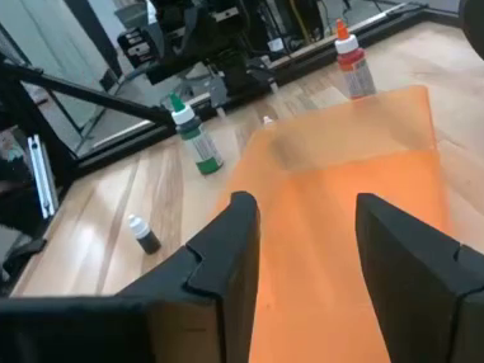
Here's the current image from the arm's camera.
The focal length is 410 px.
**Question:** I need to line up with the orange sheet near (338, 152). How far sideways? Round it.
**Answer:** Laterally, the orange sheet lies away from the gripper tips by 7 cm to the right.

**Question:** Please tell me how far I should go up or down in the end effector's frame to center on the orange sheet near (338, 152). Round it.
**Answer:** In the gripper's frame, the vertical correction needed to align with the orange sheet near (338, 152) is 12 cm down.

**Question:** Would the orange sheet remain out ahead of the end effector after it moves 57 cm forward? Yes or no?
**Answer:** no

